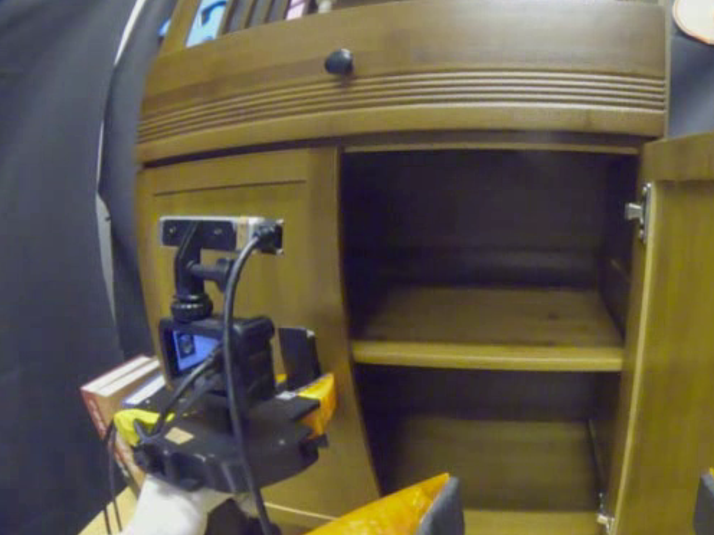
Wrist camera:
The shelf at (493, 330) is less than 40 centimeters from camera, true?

No.

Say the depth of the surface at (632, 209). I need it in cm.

32.6

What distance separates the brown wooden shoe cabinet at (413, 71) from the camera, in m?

0.377

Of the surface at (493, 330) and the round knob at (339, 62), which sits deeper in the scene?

surface at (493, 330)

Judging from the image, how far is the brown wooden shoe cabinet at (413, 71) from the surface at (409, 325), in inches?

12.4

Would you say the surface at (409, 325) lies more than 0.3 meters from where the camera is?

Yes.

